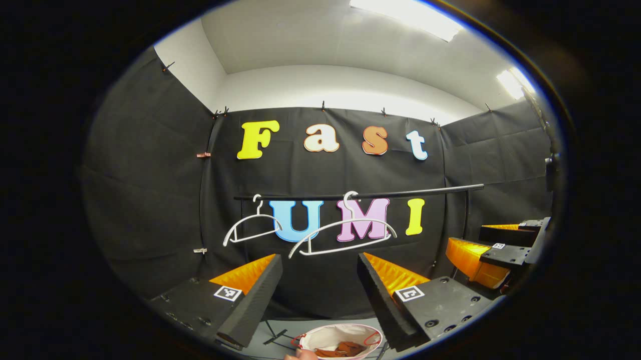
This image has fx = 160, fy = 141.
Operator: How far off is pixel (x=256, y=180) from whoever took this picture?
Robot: 0.966 m
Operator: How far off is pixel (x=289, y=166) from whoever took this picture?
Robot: 1.001 m
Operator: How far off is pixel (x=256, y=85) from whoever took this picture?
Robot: 1.658 m
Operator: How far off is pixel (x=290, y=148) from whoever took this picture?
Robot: 1.024 m
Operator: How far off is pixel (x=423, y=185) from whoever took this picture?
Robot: 0.973 m
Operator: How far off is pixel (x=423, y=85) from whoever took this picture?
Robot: 1.716 m
